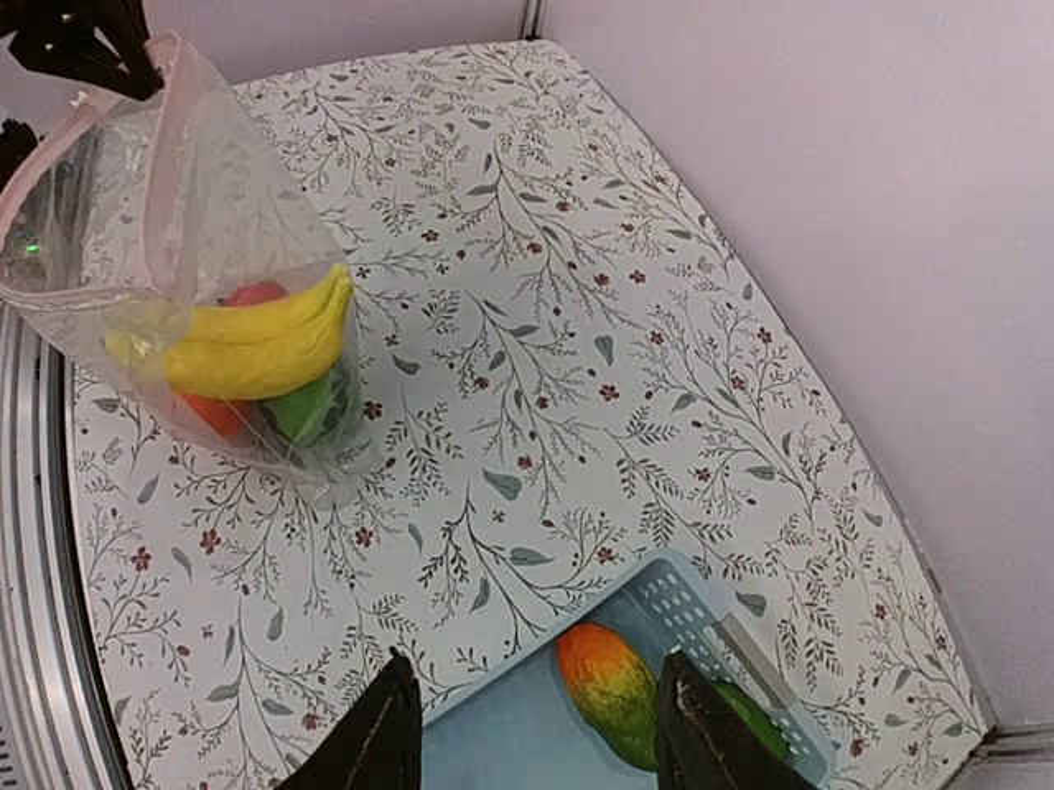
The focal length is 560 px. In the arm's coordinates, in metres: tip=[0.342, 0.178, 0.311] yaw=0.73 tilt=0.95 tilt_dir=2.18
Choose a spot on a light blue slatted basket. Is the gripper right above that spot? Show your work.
Light blue slatted basket: pixel (514, 733)
Spot straight below the gripper: (463, 672)
Offset right in the picture ≈ 0.035 m
Offset up in the picture ≈ -0.045 m
Picture right, in the arm's axes = (cos(yaw), sin(yaw)) = (cos(0.73), sin(0.73)) = (0.745, 0.667)
Picture up, in the arm's axes = (-sin(yaw), cos(yaw)) = (-0.667, 0.745)
Move = offset right × picture right + offset up × picture up = 0.035 × (0.745, 0.667) + (-0.045) × (-0.667, 0.745) = (0.056, -0.010) m
Goal = tip + move = (0.342, 0.178) + (0.056, -0.010) = (0.398, 0.168) m
Distance to move = √(0.056² + (-0.010)²) = 0.057 m
Lined up (within 0.02 m)? 0.057 ≥ 0.02, so no
